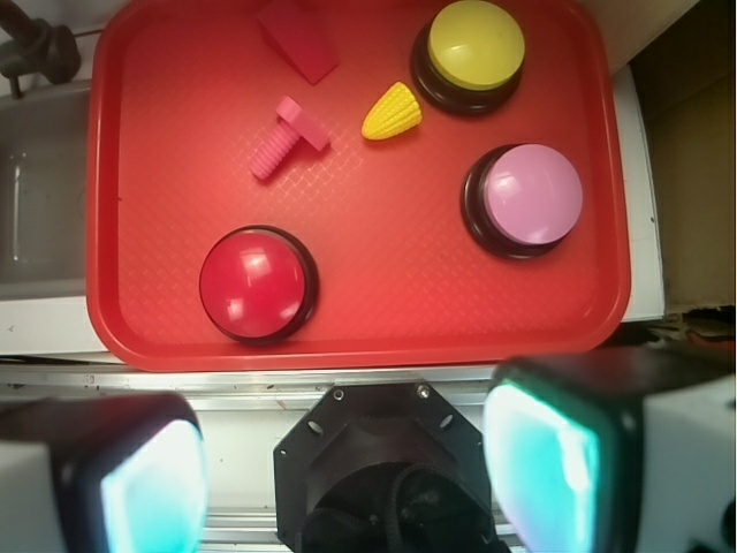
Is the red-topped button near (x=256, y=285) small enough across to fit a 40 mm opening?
no
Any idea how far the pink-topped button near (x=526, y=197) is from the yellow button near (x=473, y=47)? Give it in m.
0.115 m
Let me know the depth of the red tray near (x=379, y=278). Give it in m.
0.289 m
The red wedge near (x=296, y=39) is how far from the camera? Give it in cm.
28.6 cm
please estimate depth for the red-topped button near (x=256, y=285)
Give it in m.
0.251 m
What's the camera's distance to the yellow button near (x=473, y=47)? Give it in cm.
26.4 cm
